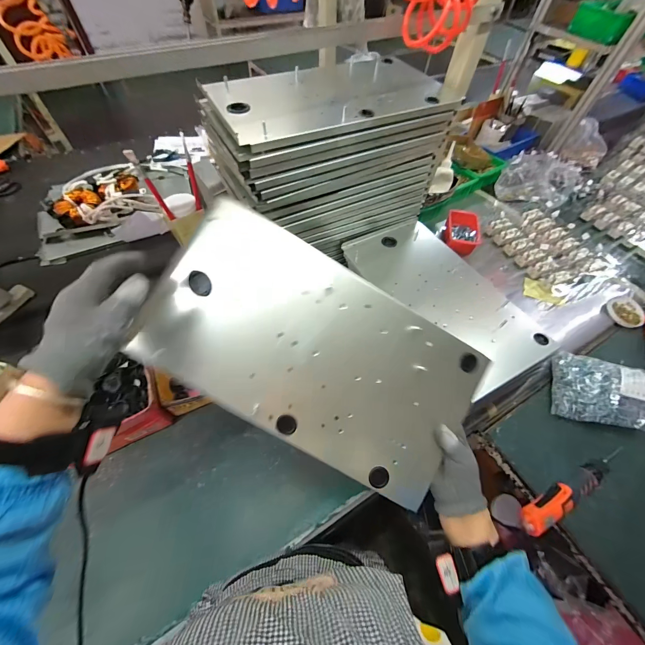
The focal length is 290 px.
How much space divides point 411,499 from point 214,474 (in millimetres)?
385

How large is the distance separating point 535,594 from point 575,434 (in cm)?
46.0

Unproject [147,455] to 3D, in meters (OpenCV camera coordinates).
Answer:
(-0.359, 0.272, 0.586)

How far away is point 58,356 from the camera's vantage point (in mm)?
263

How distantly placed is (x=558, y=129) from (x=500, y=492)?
1409 mm

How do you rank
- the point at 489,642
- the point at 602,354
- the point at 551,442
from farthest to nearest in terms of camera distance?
the point at 602,354, the point at 551,442, the point at 489,642

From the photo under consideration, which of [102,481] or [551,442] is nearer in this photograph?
[102,481]

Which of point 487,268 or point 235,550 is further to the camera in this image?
point 487,268

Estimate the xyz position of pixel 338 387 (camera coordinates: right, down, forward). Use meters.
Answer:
(0.024, 0.096, 0.419)

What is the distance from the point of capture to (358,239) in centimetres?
77.8

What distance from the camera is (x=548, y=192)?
1.034m

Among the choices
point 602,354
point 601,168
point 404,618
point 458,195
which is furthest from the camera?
point 601,168

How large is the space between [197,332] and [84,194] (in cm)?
88.2

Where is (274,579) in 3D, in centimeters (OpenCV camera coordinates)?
(-6.6, 35.6, 39.6)

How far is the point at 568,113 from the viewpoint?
1.126 meters

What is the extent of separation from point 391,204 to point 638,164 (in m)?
1.357

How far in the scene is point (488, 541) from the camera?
378 mm

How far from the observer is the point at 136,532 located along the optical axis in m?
0.514

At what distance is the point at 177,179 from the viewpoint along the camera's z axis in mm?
1092

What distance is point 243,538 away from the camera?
21.00 inches

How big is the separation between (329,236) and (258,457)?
1.800 feet

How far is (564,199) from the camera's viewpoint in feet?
3.553

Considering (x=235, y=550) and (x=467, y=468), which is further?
(x=235, y=550)
